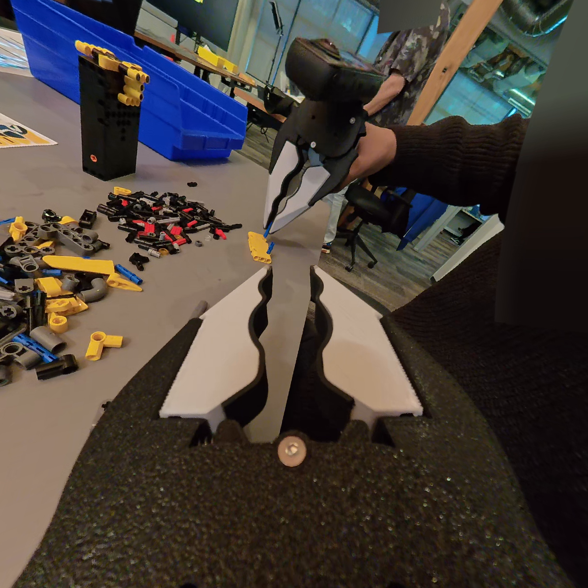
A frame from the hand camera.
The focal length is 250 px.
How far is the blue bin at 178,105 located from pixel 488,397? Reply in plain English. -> It comes to 46.9 centimetres.
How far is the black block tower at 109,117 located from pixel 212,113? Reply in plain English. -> It comes to 34.1 centimetres.
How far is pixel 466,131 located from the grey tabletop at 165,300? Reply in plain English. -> It comes to 38.2 centimetres.
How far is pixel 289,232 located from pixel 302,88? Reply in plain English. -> It comes to 22.6 centimetres.
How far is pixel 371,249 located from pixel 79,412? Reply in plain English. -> It comes to 298.5 centimetres.
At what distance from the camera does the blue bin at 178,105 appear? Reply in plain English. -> Roughly 34.3 centimetres from the viewpoint.
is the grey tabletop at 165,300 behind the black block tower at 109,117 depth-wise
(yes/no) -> No
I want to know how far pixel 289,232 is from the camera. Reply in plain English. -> 40.6 centimetres or so.
